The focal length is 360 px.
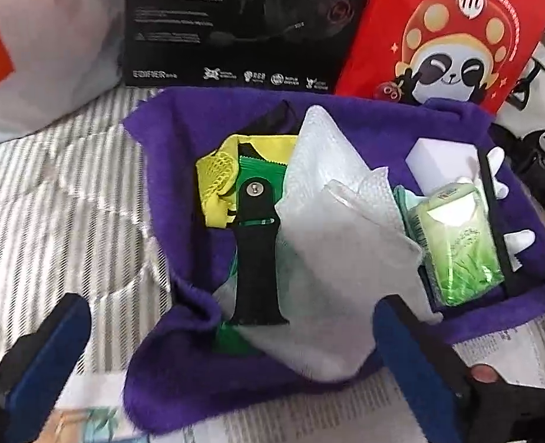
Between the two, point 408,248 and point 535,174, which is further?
point 535,174

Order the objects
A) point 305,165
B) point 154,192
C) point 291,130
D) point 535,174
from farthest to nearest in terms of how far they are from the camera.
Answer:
point 535,174
point 291,130
point 305,165
point 154,192

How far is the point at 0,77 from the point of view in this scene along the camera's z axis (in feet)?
0.57

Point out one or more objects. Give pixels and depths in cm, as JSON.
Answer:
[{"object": "green tissue pack", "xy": [456, 248], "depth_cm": 22.7}, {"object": "white paper towel", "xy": [333, 212], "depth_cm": 21.0}, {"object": "stud", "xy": [255, 188], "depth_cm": 22.2}, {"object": "purple cloth-lined tray", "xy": [168, 142], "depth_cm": 22.5}, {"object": "striped mattress", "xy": [3, 212], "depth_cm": 20.1}]

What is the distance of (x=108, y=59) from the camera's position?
0.885 ft

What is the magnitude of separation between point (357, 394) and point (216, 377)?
0.09 m

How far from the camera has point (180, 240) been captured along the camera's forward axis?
18.6cm

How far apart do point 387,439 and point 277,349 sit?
0.10m

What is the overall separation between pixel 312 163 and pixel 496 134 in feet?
1.09

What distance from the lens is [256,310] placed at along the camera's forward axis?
7.16 inches

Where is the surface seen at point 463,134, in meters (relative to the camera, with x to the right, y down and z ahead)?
(0.207, -0.089, 0.342)

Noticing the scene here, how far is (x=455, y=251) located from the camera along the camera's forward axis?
0.23 meters

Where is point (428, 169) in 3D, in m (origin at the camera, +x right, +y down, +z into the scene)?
(0.136, -0.043, 0.292)

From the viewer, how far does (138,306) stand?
0.20m

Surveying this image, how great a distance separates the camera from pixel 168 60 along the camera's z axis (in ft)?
0.94

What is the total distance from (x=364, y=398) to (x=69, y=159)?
0.26 m

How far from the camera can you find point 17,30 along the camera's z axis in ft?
0.52
